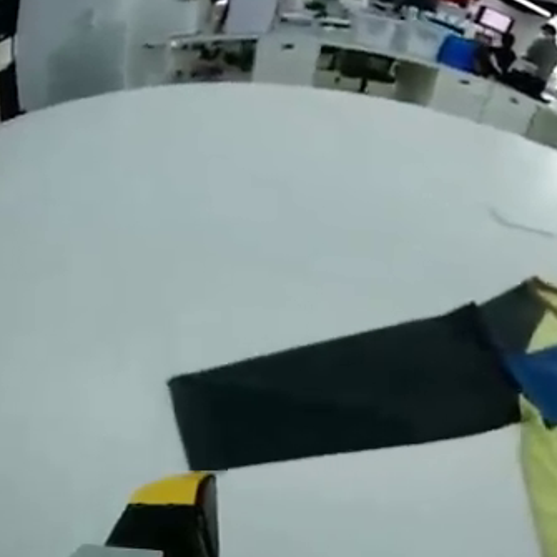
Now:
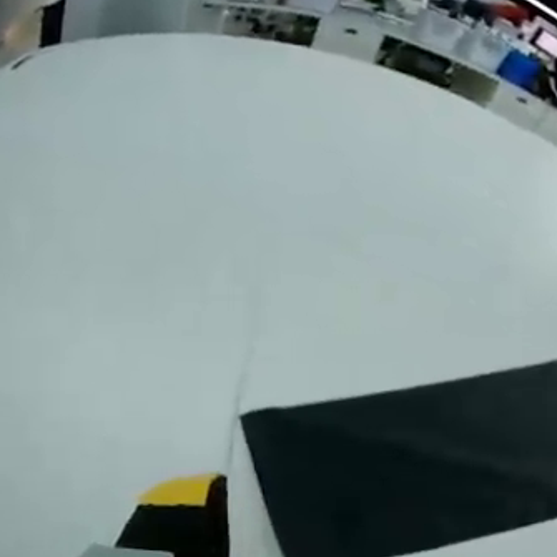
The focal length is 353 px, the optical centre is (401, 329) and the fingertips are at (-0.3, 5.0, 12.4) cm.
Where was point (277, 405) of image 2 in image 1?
[193, 371]
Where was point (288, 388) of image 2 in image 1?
[203, 354]
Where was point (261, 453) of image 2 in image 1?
[182, 410]
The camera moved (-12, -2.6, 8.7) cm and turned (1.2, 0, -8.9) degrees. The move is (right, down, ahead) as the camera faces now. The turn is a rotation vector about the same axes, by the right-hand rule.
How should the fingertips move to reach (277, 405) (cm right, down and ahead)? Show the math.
Match in image 1: (193, 371)
Lens distortion: too large to triangulate
Depth by eye ≈ 17.9 cm
Right of the camera ≈ -6.7 cm
Down from the camera ≈ 4.1 cm
From the fingertips = (right, down, depth) - fingertips = (-6.7, 4.1, 17.9) - (-0.3, 5.0, 12.4) = (-6.4, -0.9, 5.5) cm
Is that point where the fingertips would close? no
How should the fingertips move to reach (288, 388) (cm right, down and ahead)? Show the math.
Match in image 1: (203, 354)
Lens distortion: too large to triangulate
Depth by eye ≈ 18.7 cm
Right of the camera ≈ -6.3 cm
Down from the camera ≈ 3.3 cm
From the fingertips = (right, down, depth) - fingertips = (-6.3, 3.3, 18.7) - (-0.3, 5.0, 12.4) = (-6.0, -1.7, 6.3) cm
Is that point where the fingertips would close? no
